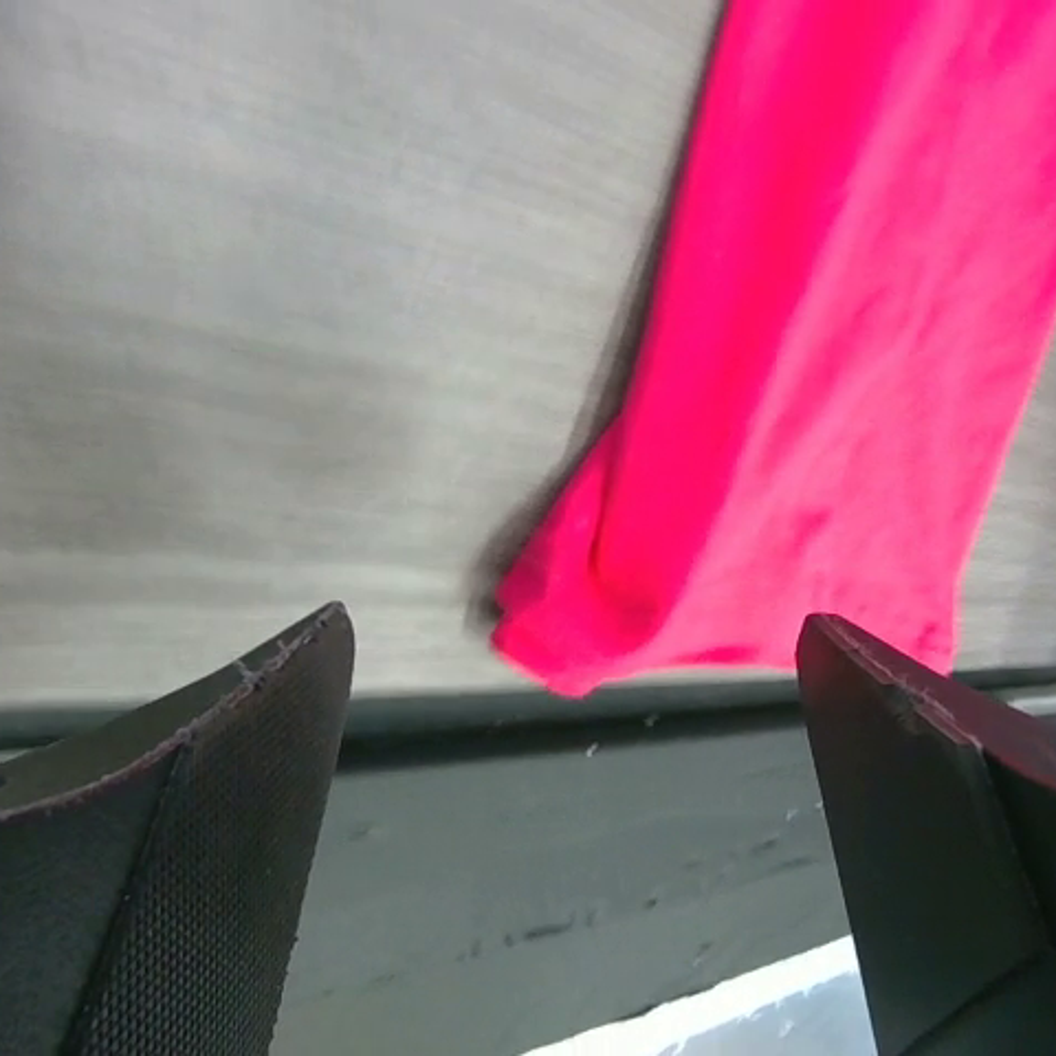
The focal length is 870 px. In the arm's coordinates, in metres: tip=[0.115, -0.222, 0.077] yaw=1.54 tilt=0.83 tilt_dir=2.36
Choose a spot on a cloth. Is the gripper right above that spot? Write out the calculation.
Cloth: pixel (900, 159)
Spot straight below the gripper: (413, 541)
Gap right in the picture ≈ 0.143 m
Gap up in the picture ≈ 0.089 m
Picture right, in the arm's axes = (cos(yaw), sin(yaw)) = (cos(1.54), sin(1.54)) = (0.031, 1.000)
Picture up, in the arm's axes = (-sin(yaw), cos(yaw)) = (-1.000, 0.031)
Move = gap right * picture right + gap up * picture up = 0.143 * (0.031, 1.000) + 0.089 * (-1.000, 0.031) = (-0.085, 0.146) m
New position = tip + move = (0.115, -0.222) + (-0.085, 0.146) = (0.030, -0.076) m
Length of the move = sqrt((-0.085)^2 + 0.146^2) = 0.169 m
Lined up (within 0.02 m)? 0.169 >= 0.02, so no
